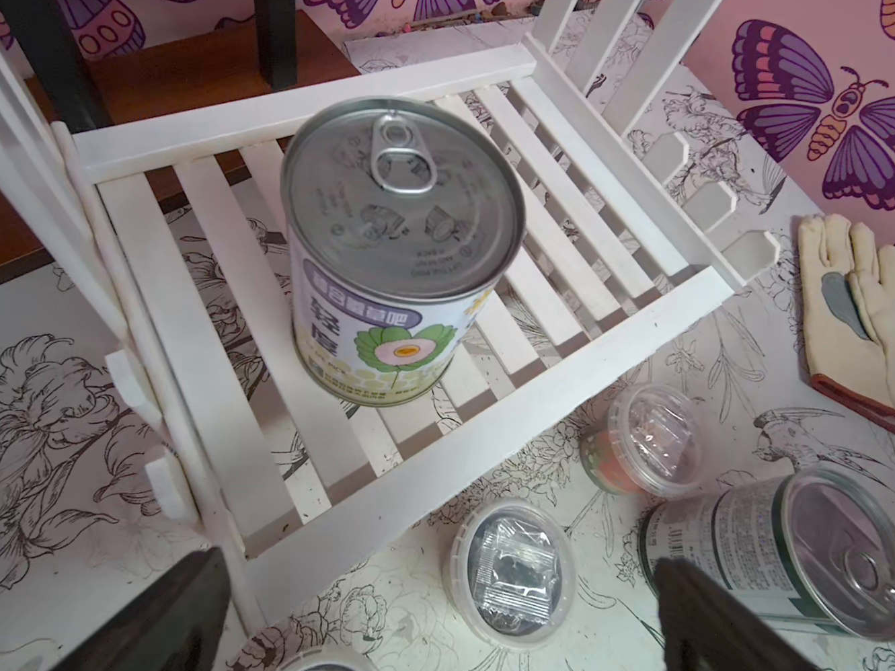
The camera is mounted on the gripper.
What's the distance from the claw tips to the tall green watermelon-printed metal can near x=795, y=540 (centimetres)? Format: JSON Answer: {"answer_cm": 22}
